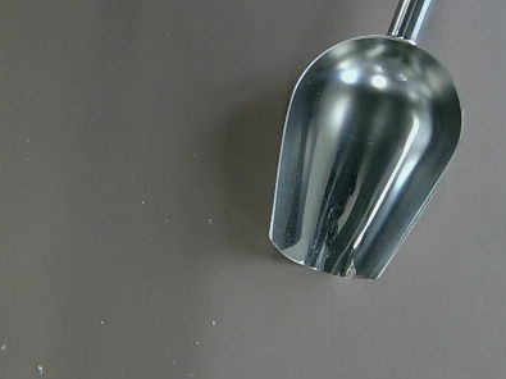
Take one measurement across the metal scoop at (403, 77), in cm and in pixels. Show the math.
Actual size ~ 7.6 cm
Opposite edges: (336, 44), (460, 106)
Apparent size = sqrt((460 - 336)**2 + (106 - 44)**2) = 139 px
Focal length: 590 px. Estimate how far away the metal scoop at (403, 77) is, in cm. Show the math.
Distance from the camera = focal length * actual size / apparent size = 590 * 7.6 / 139 = 32.3 cm
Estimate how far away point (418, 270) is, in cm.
36.5
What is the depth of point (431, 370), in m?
0.364
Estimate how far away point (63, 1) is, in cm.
37.4
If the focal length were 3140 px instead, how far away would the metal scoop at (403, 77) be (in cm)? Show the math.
Distance from the camera = focal length * actual size / apparent size = 3140 * 7.6 / 139 = 171.7 cm
